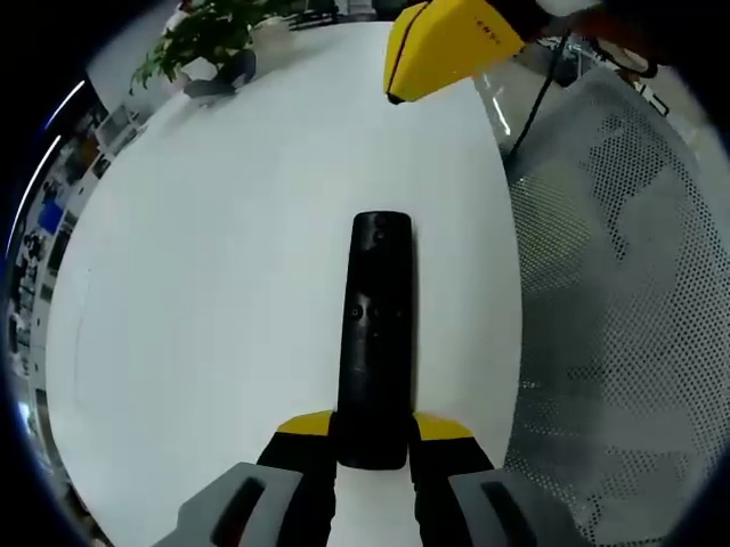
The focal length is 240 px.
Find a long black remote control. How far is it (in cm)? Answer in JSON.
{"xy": [371, 421], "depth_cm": 10.2}
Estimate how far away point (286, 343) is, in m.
0.139
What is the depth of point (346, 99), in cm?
22.9
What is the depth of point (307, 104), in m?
0.231
